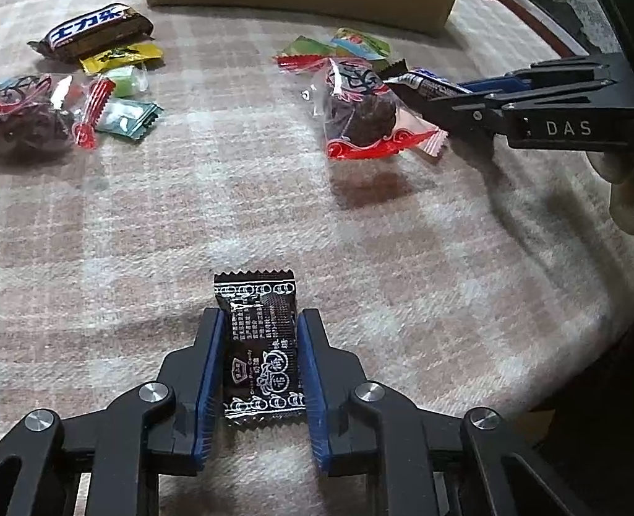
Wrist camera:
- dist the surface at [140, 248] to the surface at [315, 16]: 0.23 m
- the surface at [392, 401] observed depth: 0.08 m
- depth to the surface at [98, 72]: 0.16 m
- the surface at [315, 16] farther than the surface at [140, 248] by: 0.12 m
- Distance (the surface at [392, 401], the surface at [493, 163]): 0.18 m
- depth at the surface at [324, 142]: 0.18 m
